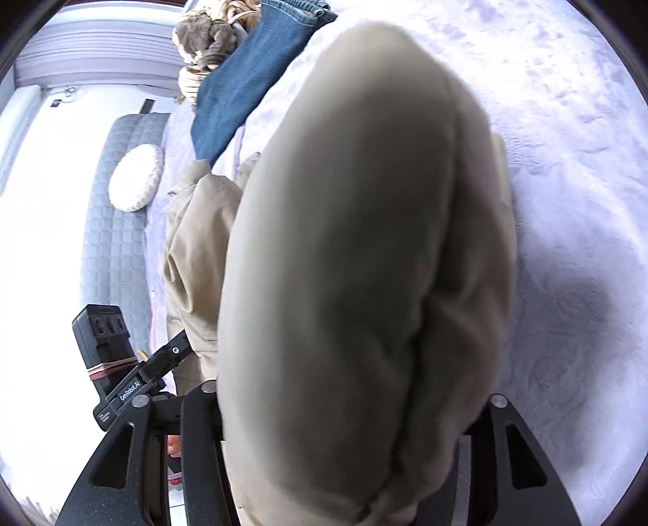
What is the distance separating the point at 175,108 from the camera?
1433mm

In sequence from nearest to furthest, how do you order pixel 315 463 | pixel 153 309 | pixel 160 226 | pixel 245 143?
pixel 315 463
pixel 245 143
pixel 160 226
pixel 153 309

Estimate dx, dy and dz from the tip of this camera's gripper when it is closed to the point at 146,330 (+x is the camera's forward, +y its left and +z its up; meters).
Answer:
(0.960, 0.917, -0.263)

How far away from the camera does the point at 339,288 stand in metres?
0.053

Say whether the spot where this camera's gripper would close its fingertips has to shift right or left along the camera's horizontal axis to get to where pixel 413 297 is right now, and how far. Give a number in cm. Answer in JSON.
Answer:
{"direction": "right", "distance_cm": 2.1}

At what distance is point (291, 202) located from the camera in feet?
0.172

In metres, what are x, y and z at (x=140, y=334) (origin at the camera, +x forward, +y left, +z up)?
(1.063, 0.948, -0.323)

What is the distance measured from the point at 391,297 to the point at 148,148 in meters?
1.417

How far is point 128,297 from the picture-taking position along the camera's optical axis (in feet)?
3.416

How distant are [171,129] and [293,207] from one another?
4.795 feet

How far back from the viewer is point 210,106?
0.393m

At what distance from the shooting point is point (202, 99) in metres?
0.402

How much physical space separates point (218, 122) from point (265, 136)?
0.634 feet

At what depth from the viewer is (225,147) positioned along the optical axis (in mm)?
369

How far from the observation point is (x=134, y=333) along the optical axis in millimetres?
1044

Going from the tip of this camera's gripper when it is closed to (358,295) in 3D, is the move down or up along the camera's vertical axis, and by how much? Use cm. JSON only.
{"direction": "up", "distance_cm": 3.2}

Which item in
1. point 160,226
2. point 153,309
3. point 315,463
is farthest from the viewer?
point 153,309

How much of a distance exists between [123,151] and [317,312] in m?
1.671

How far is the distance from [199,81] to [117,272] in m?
1.083

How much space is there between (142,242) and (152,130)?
0.737 metres

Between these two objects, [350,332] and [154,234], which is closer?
[350,332]

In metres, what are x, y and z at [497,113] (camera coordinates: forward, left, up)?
(0.083, -0.096, 0.085)

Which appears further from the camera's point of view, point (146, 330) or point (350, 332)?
point (146, 330)

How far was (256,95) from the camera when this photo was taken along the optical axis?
0.293 metres

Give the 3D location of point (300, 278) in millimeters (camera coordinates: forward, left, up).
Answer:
(53, 3, -1)

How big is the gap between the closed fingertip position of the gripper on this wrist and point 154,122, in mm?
1776
